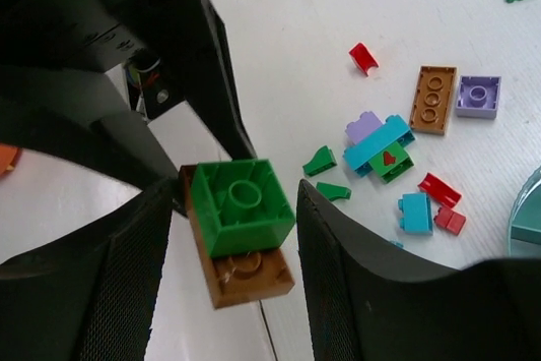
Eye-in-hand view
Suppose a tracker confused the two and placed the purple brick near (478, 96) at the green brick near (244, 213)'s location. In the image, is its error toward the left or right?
left
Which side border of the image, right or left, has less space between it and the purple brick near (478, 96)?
right
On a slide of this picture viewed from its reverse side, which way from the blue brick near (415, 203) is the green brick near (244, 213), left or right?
right
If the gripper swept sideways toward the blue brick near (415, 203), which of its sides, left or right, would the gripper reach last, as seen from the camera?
right
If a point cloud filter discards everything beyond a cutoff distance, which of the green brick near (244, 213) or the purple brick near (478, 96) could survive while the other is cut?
the green brick
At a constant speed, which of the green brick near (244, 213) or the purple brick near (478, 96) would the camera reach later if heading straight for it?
the purple brick
